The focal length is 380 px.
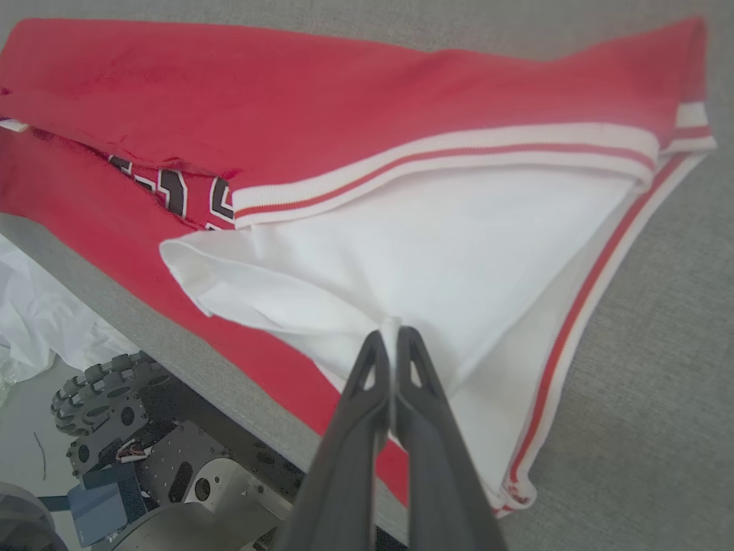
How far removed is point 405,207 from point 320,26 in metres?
0.116

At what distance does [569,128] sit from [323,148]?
0.332ft

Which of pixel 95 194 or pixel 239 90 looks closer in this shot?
pixel 239 90

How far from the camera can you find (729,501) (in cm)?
10.9

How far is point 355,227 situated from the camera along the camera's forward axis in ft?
0.532

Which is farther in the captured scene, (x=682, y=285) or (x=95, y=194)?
(x=95, y=194)

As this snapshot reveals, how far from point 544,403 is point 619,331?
3.7cm

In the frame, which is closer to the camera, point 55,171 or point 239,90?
point 239,90

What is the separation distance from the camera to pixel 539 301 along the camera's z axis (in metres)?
0.135

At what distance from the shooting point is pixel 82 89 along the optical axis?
0.861 ft

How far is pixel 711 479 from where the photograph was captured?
0.112 metres

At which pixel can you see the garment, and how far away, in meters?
[128,229], 0.226 meters

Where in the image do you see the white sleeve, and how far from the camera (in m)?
(433, 252), 0.148 m

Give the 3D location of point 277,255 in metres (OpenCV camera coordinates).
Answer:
(-0.039, -0.009, 0.169)

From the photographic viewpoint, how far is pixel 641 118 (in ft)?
0.416

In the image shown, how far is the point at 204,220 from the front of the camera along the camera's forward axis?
0.205m

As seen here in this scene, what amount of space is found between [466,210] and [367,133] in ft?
0.190

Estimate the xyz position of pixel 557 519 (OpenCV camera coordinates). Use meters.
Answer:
(0.070, 0.089, 0.127)

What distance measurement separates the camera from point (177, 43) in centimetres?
23.2
